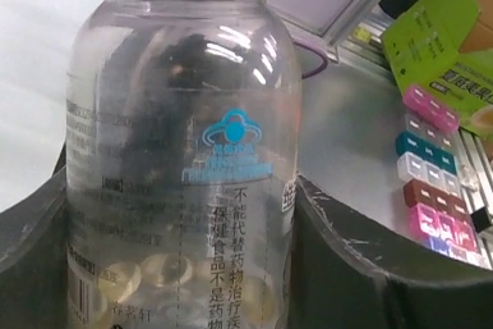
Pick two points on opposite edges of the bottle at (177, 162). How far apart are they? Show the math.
Real span ≈ 4.8 cm
Edge pixels: (67, 156), (295, 170)
Apparent span = √((295 - 67)² + (170 - 156)²) = 228 px
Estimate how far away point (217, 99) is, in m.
0.09
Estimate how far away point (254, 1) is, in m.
0.10
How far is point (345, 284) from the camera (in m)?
0.08
